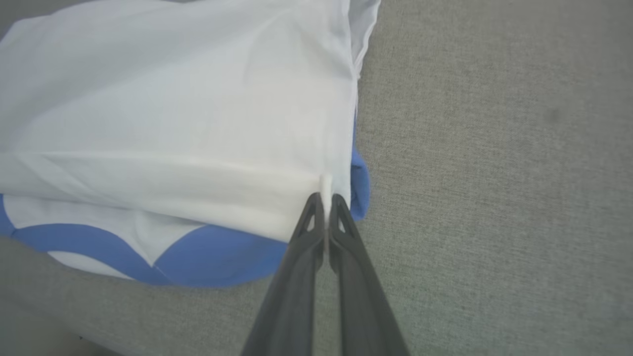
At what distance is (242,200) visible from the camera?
122mm

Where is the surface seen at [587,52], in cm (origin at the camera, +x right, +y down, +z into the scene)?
(19.8, -9.2, 16.9)

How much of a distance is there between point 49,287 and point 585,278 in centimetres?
33.3

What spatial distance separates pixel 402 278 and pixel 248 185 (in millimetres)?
96

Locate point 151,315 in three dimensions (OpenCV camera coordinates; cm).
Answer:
(-10.5, 8.6, 15.0)

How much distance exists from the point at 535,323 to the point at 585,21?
23.5cm

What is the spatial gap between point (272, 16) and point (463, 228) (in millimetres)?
192

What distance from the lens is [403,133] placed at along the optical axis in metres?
0.15

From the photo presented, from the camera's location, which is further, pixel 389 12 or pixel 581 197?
pixel 389 12

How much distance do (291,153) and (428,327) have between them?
0.381 ft

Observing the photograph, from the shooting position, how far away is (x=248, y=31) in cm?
17.8

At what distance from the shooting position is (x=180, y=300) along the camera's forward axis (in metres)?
0.15

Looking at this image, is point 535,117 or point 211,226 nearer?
point 211,226

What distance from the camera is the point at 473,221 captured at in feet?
0.44

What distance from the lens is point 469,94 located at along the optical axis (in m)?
0.16

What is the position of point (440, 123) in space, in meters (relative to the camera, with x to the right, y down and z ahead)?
(0.078, -0.034, 0.154)

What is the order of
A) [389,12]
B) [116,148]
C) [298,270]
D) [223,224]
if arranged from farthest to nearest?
1. [389,12]
2. [116,148]
3. [223,224]
4. [298,270]

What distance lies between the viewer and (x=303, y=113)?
0.474 ft

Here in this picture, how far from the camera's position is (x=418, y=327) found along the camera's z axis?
0.416ft

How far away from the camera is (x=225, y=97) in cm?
16.2

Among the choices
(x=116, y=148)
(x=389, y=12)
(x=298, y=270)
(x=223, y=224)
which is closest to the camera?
(x=298, y=270)

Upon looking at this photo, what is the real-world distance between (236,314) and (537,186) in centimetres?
18.8

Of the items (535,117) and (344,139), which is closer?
(344,139)
